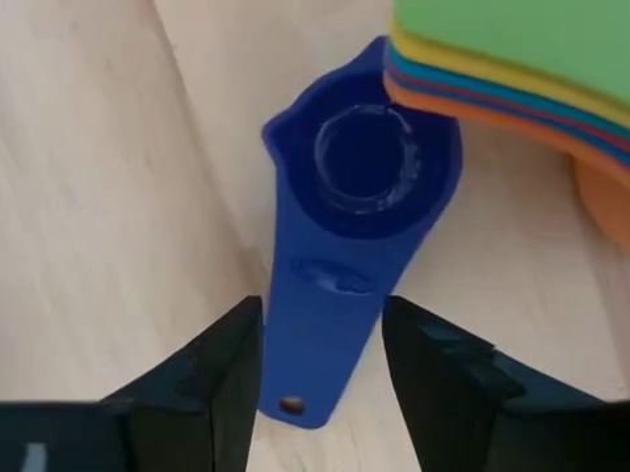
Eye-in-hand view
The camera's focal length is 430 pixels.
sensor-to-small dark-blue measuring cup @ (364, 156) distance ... 12.9 centimeters
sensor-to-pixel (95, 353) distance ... 15.8 centimeters
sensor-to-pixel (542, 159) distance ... 14.1 centimeters
